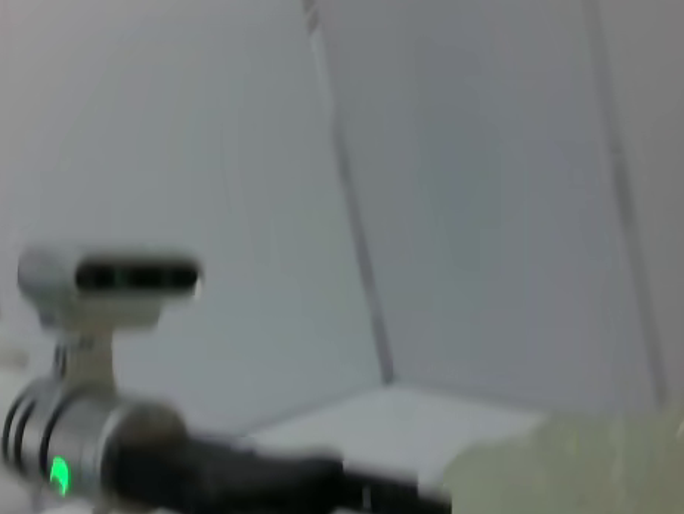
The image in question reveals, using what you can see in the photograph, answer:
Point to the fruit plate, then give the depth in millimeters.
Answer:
(597, 476), 596 millimeters

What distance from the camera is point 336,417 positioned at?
951mm

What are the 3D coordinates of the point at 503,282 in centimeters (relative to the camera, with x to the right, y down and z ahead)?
(15.0, 2.4, 84.3)

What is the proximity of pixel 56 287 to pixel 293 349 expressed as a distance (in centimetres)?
56.4

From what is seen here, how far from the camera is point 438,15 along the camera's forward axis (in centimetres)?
82.9

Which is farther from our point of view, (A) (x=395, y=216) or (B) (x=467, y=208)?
(A) (x=395, y=216)

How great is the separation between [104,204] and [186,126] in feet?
0.399

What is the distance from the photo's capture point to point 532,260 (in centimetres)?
79.9

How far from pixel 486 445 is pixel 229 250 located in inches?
18.05

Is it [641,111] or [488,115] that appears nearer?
[641,111]

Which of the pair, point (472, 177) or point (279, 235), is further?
point (279, 235)

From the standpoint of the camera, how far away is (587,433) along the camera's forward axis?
61.0 centimetres

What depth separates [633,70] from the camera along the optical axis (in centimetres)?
65.0

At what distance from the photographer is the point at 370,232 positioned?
3.397ft

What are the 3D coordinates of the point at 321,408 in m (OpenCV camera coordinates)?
(-0.023, 0.168, 0.997)

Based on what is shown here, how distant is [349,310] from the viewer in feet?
3.408

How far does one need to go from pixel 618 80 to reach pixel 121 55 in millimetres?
502

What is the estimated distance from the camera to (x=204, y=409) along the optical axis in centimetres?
96.6
